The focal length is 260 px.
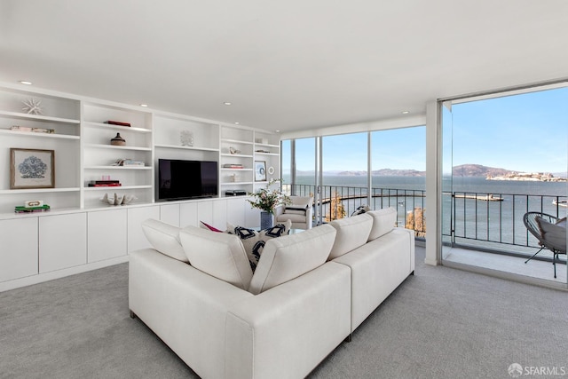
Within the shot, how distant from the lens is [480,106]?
18.8 ft

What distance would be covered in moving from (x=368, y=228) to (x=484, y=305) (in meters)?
1.31

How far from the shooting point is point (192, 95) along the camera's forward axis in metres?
3.49

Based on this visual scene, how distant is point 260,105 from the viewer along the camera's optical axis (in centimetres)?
398

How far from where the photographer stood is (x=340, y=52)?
2.21 m

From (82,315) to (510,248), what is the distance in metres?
5.83

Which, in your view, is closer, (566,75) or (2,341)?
(2,341)

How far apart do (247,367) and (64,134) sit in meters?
4.01

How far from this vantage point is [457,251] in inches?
161

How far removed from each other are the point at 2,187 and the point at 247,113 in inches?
131

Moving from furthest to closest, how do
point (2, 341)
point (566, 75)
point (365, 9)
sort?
point (566, 75), point (2, 341), point (365, 9)

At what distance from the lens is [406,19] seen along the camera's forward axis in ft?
5.67

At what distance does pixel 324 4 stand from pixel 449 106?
3.14 metres

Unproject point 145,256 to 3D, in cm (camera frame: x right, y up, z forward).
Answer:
(-110, -54, 210)

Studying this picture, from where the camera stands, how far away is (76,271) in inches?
131

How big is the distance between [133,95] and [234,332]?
3435 millimetres

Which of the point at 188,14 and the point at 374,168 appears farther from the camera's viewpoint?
the point at 374,168

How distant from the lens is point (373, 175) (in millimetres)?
5379

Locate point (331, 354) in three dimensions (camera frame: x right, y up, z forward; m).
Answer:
(0.32, -1.13, 1.80)

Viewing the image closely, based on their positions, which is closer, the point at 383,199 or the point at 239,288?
the point at 239,288

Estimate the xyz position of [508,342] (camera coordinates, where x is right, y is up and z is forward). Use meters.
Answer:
(1.65, -1.12, 1.93)

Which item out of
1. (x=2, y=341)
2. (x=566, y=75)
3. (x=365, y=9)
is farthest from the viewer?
(x=566, y=75)

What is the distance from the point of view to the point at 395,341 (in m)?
1.94
